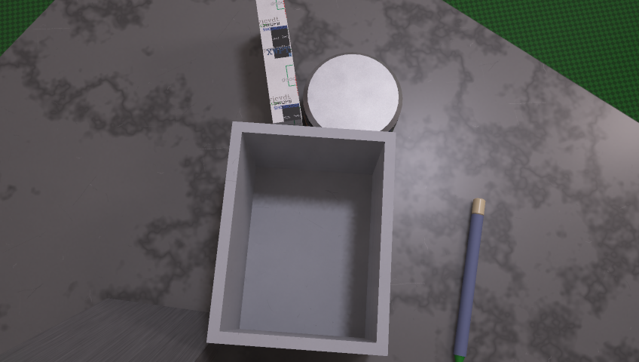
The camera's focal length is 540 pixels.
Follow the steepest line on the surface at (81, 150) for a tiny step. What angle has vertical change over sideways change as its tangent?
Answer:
About 0 deg.
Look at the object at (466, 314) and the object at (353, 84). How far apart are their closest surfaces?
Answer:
About 91mm.
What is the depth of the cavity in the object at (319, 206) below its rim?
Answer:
About 90mm.
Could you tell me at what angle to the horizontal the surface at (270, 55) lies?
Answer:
About 0 deg.
